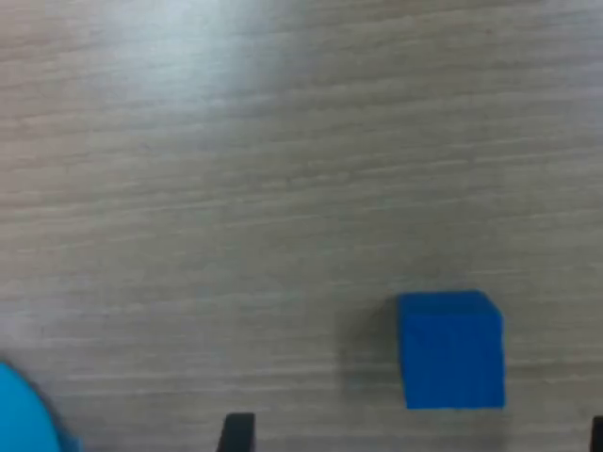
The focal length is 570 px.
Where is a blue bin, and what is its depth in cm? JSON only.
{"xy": [21, 416], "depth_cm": 18.1}
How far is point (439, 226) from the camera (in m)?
0.173
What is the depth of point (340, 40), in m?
0.170
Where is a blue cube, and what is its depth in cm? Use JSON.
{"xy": [450, 350], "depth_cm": 15.0}
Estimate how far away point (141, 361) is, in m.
0.185
